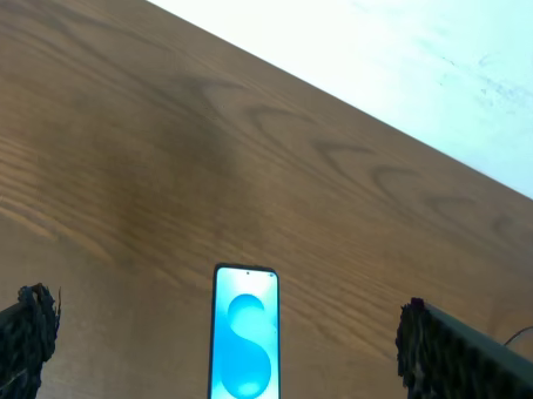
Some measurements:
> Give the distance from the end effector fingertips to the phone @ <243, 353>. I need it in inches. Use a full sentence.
The distance separating the phone @ <243, 353> from the fingertips is 13 inches.
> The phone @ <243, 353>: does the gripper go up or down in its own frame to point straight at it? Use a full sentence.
In the gripper's frame, pointing straight at the phone @ <243, 353> requires the gripper to move down.
